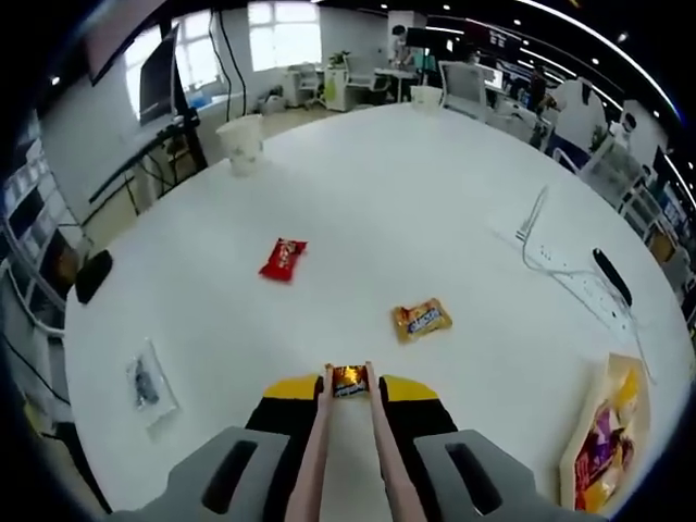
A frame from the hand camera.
From the camera's view, which side of the paper cup should I push, right or left, to slide it toward the orange packet seen at (422, 320)?
Answer:
left
If the orange packet seen at (422, 320) got shoved toward the paper cup, would it move to the right from the camera's view?
Answer:
no
